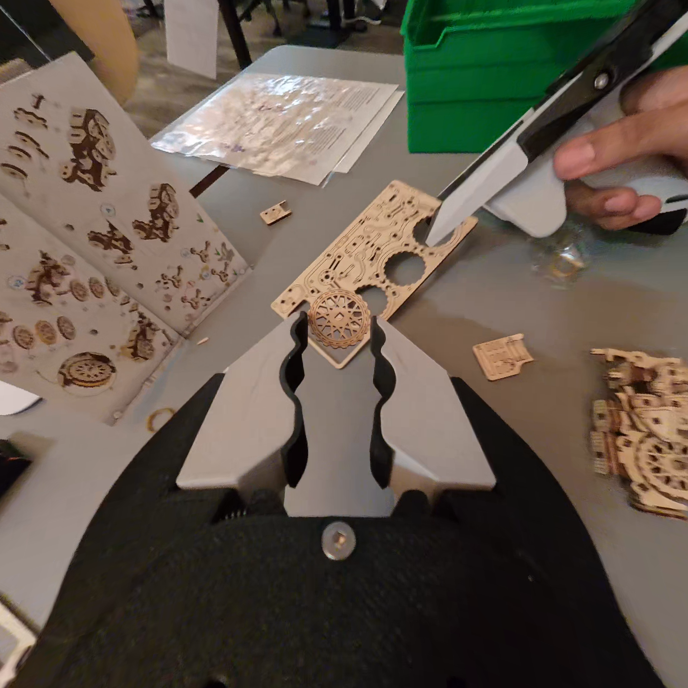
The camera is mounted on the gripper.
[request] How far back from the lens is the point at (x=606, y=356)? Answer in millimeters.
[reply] 177 mm.
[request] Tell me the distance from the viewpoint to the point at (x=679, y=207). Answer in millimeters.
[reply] 180 mm.
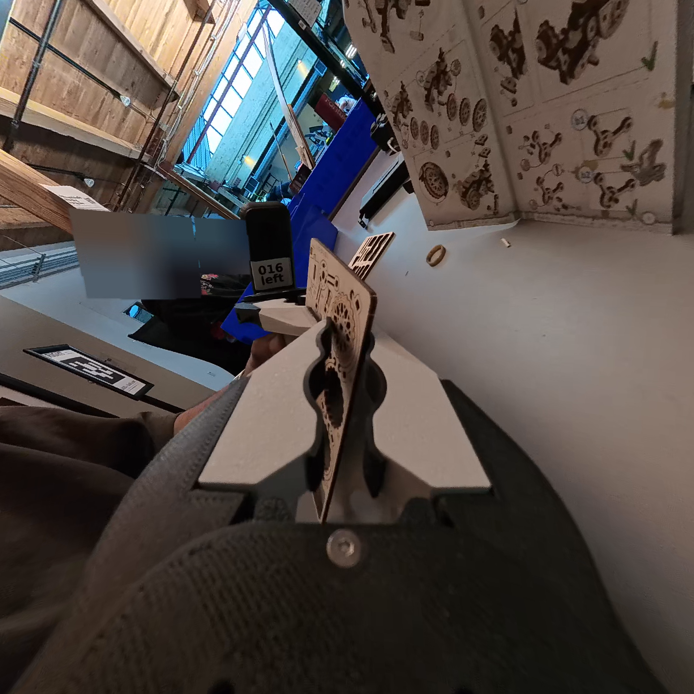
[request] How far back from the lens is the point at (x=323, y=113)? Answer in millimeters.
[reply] 980 mm.
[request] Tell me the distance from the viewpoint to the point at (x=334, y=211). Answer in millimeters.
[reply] 826 mm.
